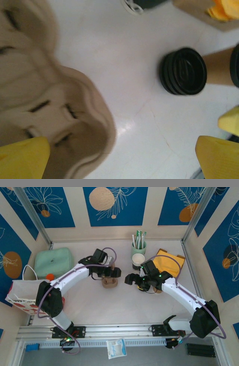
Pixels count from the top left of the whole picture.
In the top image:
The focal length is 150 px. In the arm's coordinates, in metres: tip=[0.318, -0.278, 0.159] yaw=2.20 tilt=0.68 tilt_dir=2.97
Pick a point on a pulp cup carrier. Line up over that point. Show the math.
Pulp cup carrier: at (56, 112)
Spot straight below the gripper: (87, 122)
Gap right in the image ≈ -0.029 m
Gap up in the image ≈ 0.011 m
Image right, in the arm's axes = (cos(yaw), sin(yaw)) = (cos(2.20), sin(2.20)) = (-0.589, 0.808)
Image up, in the arm's axes = (-sin(yaw), cos(yaw)) = (-0.808, -0.589)
Move = gap right × image right + gap up × image up = -0.029 × (-0.589, 0.808) + 0.011 × (-0.808, -0.589) = (0.008, -0.030) m
Target = tip + move = (0.318, -0.278) + (0.008, -0.030) = (0.326, -0.308) m
Length of the move = √(0.008² + (-0.030)²) = 0.031 m
Lined up before moving (within 0.02 m)? 0.031 ≥ 0.02, so no
